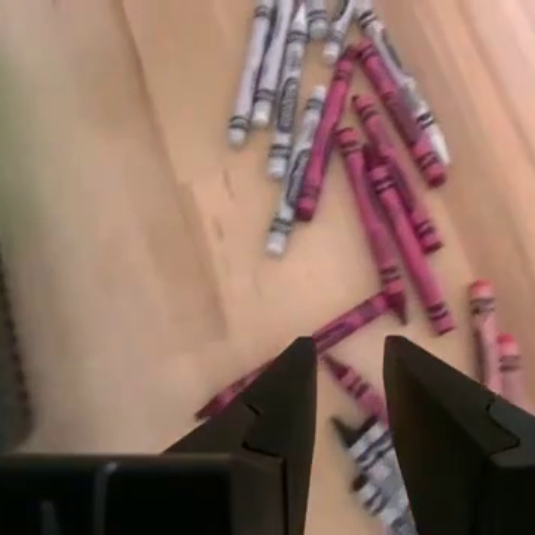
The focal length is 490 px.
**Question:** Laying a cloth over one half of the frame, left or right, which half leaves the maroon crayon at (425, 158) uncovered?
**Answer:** Left.

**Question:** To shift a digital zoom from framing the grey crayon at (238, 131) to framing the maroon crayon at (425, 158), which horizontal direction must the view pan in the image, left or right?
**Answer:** Right.

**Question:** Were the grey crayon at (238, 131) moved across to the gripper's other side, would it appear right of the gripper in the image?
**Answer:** Yes.

